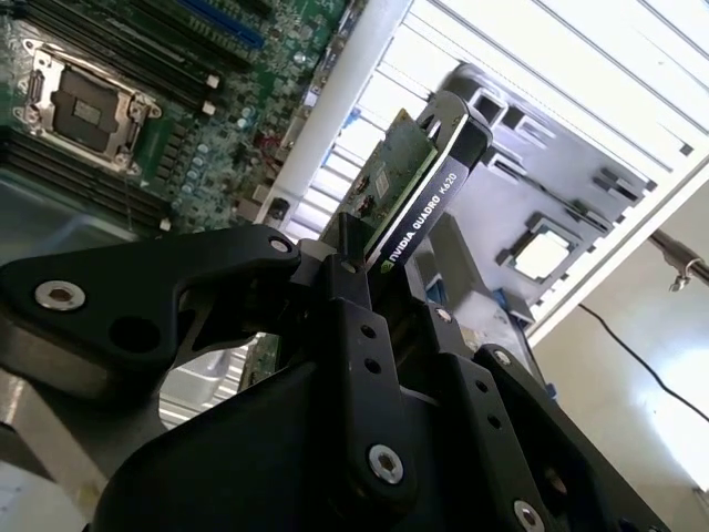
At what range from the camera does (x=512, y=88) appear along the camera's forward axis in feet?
1.20

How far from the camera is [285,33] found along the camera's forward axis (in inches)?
12.67

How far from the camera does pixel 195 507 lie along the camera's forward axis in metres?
0.05

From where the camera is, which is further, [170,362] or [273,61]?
[273,61]

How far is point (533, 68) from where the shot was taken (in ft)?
1.18

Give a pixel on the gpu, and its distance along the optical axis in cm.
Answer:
[419,210], 12.5 cm

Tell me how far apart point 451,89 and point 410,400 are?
332mm

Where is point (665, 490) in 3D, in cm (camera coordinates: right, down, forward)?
(163.9, 118.4, 228.0)

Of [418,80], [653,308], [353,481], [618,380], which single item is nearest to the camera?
[353,481]

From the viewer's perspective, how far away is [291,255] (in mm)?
106

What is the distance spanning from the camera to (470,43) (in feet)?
1.14

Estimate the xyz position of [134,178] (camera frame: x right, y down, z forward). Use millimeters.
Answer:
(-190, -75, 378)

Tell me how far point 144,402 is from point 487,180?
0.38 meters

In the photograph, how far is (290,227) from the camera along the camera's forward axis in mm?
431

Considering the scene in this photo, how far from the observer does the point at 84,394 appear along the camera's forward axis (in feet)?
0.21

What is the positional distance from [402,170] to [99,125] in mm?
322

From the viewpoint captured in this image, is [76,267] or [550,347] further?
[550,347]

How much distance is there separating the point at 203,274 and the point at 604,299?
70.61 inches
